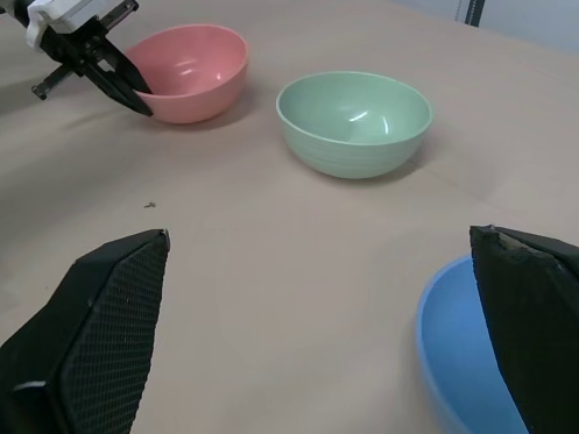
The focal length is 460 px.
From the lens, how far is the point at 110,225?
0.34 meters

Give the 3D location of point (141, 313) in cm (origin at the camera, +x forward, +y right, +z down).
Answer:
(8.5, -2.7, 1.8)

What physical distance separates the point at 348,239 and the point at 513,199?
0.15 meters

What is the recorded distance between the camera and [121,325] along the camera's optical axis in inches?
2.93

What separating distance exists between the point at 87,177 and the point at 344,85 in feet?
0.80

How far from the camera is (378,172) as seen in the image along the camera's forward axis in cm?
36.4

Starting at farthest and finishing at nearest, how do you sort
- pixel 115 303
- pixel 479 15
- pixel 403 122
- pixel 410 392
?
pixel 479 15 > pixel 403 122 > pixel 410 392 > pixel 115 303

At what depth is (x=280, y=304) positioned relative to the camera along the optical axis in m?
0.29

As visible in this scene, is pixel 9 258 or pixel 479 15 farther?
pixel 479 15

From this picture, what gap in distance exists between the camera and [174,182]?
375mm

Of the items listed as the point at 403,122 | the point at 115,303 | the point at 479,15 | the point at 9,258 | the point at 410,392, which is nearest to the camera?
the point at 115,303

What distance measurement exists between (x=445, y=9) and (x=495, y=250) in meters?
0.92

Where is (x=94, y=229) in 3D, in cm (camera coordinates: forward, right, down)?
(33.1, -14.2, 0.9)

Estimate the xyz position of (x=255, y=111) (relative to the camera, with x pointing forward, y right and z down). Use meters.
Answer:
(0.464, -0.035, -0.109)

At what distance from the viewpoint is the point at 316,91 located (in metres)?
0.42

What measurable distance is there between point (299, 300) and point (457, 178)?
18.9 centimetres

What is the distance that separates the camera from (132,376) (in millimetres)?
79

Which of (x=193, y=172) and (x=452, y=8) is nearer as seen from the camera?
(x=193, y=172)

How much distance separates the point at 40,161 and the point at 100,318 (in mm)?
382

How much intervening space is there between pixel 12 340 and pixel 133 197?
1.018ft

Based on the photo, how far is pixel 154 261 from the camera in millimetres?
94

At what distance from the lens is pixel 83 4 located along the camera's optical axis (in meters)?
0.36

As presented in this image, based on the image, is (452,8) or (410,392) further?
(452,8)
